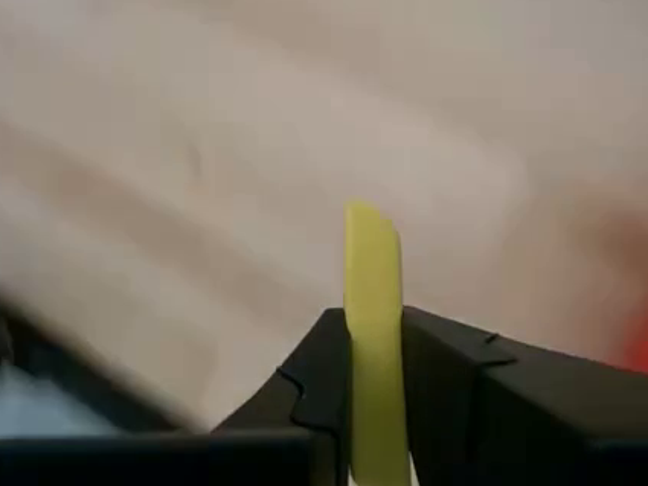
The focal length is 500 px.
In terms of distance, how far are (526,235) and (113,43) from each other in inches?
8.89

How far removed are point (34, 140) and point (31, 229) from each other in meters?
0.049

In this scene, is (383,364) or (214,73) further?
(214,73)

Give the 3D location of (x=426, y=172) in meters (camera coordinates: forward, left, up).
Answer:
(0.220, -0.045, 0.031)

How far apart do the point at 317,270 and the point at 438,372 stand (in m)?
0.166

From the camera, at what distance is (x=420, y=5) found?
0.712 ft

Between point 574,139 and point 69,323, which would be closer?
point 574,139

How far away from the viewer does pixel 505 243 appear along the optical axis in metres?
0.212

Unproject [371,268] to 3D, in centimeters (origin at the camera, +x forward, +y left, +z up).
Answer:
(10.0, -0.9, -0.5)

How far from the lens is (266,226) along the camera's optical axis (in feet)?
0.792

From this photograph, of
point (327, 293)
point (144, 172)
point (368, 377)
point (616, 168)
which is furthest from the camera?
point (144, 172)

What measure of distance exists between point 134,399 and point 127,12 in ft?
0.669

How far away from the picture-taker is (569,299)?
20.6cm

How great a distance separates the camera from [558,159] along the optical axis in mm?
205

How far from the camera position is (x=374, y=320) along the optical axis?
0.299 feet

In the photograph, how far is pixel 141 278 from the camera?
0.860ft

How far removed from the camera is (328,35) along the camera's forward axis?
0.228m

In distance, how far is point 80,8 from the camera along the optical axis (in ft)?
0.866

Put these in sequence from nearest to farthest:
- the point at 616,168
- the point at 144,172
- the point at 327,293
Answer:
the point at 616,168 < the point at 327,293 < the point at 144,172

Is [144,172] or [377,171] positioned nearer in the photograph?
[377,171]

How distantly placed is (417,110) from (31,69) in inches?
8.41

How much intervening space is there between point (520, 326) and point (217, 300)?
144mm

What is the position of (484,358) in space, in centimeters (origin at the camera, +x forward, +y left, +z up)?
(6.8, -2.2, -1.6)
